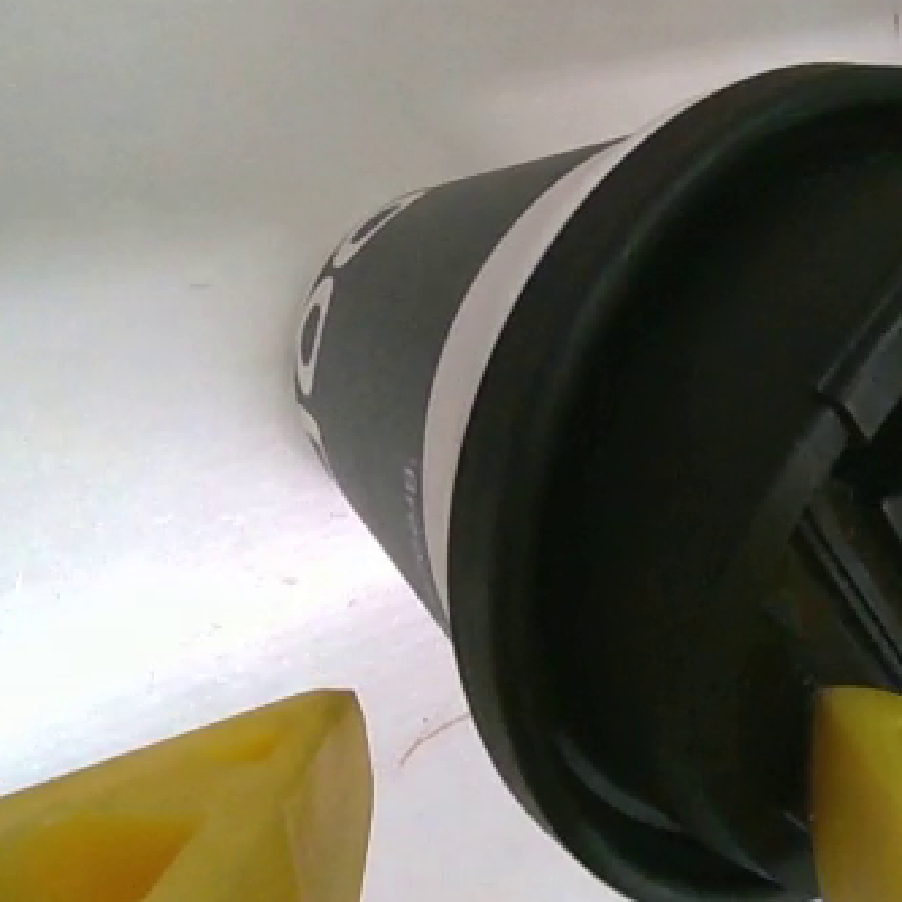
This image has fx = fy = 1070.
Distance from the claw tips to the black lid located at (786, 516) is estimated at 3.0 cm.
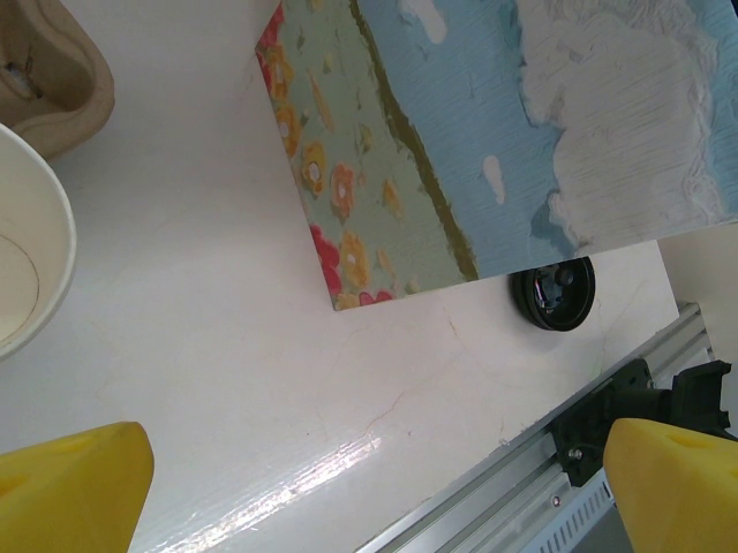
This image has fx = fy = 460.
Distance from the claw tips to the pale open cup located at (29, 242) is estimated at 20.4 cm.
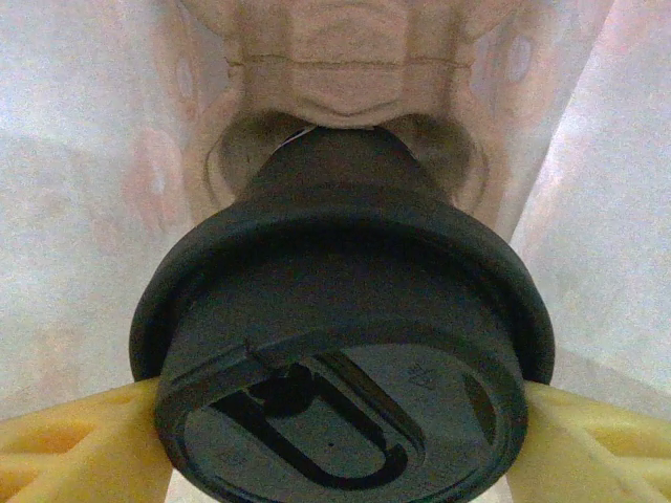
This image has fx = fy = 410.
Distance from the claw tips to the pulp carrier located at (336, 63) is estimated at 9.0 cm.
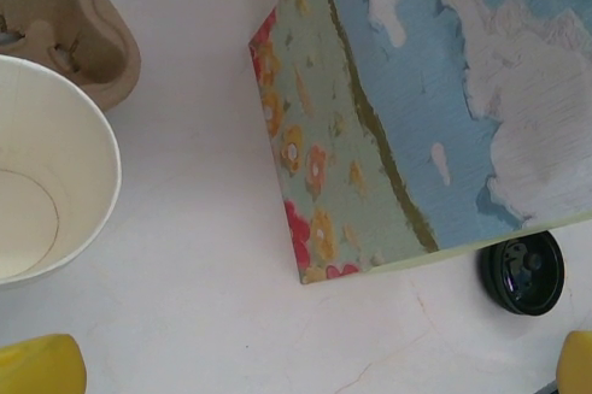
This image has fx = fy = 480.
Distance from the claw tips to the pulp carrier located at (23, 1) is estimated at 29.6 cm.
